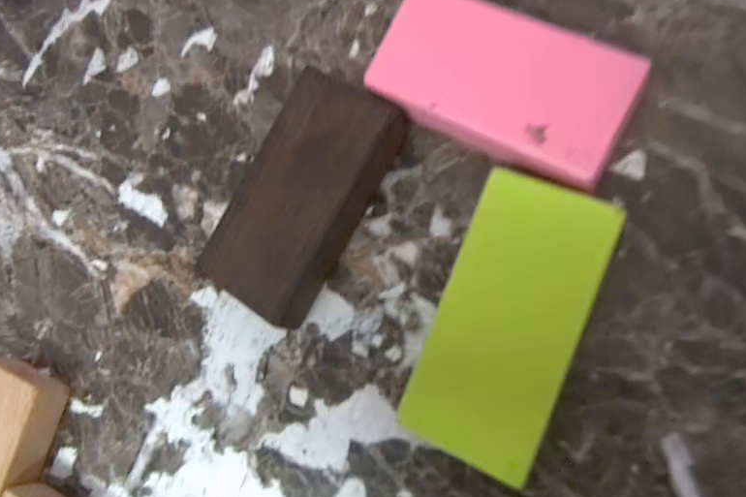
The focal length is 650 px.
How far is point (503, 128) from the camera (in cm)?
15.2
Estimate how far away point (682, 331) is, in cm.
14.5
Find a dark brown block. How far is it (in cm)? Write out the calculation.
Location: (332, 140)
Opposite edges: (245, 303), (362, 89)
Size in pixels = √((362 − 245)² + (303 − 89)²) = 244 px
True size ≈ 5.9 cm
Distance from the camera = focal length × true size ÷ size in pixels = 650 × 5.9 ÷ 244 = 15.7 cm
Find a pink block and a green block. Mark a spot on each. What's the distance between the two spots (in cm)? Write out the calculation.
Pink block: at (501, 79), depth ≈ 15.4 cm
Green block: at (545, 233), depth ≈ 14.4 cm
Gap across the image ≈ 3.5 cm
Depth gap = 15.4 − 14.4 = 1.0 cm
Distance = √(gap across the image² + depth gap²) = √(3.5² + 1.0²) = 3.6 cm
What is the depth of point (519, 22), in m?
0.155
